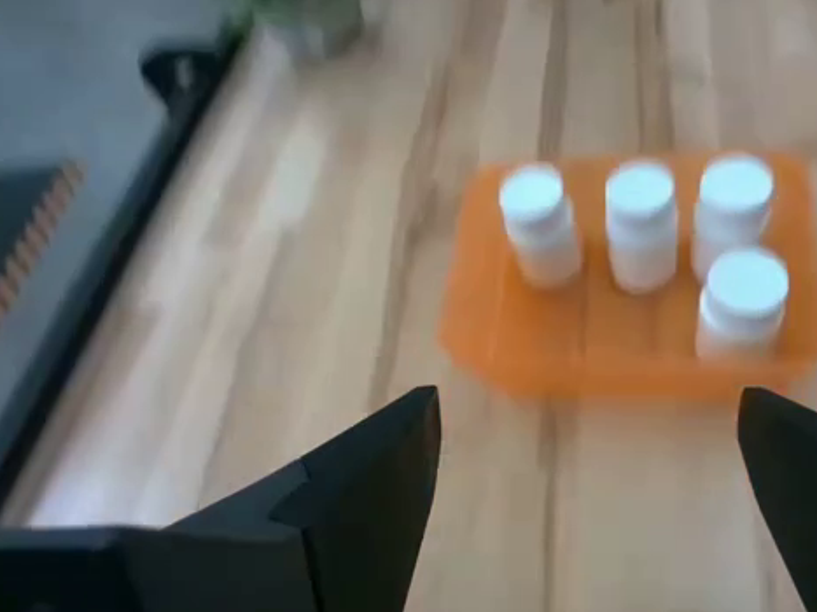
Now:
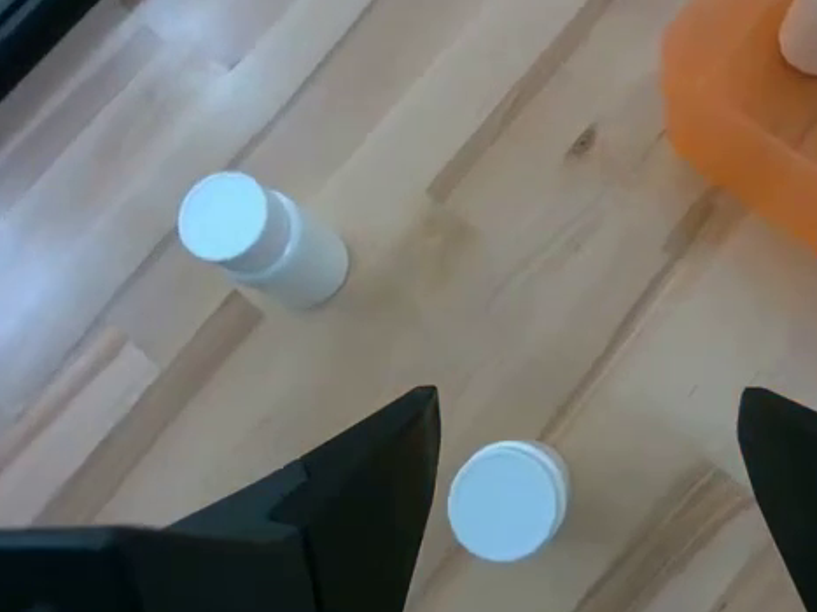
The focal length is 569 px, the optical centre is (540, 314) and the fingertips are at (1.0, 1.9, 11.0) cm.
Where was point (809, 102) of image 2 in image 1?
[573, 307]
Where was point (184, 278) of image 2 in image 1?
out of view
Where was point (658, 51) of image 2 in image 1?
[445, 352]
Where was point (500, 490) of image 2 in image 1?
out of view
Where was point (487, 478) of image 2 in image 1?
out of view
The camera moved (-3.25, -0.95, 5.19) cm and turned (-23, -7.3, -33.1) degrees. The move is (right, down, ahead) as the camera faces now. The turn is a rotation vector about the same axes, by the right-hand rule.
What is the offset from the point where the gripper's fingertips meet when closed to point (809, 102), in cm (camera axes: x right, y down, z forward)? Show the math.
Same point in image 1: (573, 307)
Lens distortion: small
Corrected for the turn = (573, 307) rotated by (23, 7.3, 33.1) degrees = (717, 120)
Disparity in x = 717 - 809 = -92 px
Pixels from centre = 717 - 540 = 177 px
Depth = (focal length * move right - pixels from centre * move ahead) / disparity = (569 * (-3.25) - 177 * 5.19) / (-92) = (-1849.25 - 918.63) / (-92) = -2767.88 / (-92) = 30.1 cm
Right of the camera = (x - centre x) * depth / focal length = (809 - 540) * 30.1 / 569 = 14.2 cm
Down from the camera = (y - centre y) * depth / focal length = (102 - 314) * 30.1 / 569 = -11.2 cm
Offset = (right, down, depth) - fingertips = (14.2, -11.2, 30.1) - (1.0, 1.9, 11.0) = (13.2, -13.1, 19.1) cm
If I closed now, would that point be between the fingertips? no
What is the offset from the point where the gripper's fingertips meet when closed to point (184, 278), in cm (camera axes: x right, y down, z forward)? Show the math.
Same point in image 1: out of view, so can't triangulate
Depth ~ 29.1 cm
Right of the camera ~ -18.4 cm
Down from the camera ~ -1.8 cm
Offset = (right, down, depth) - fingertips = (-18.4, -1.8, 29.1) - (1.0, 1.9, 11.0) = (-19.4, -3.7, 18.1) cm
If I closed now, would that point be between the fingertips? no
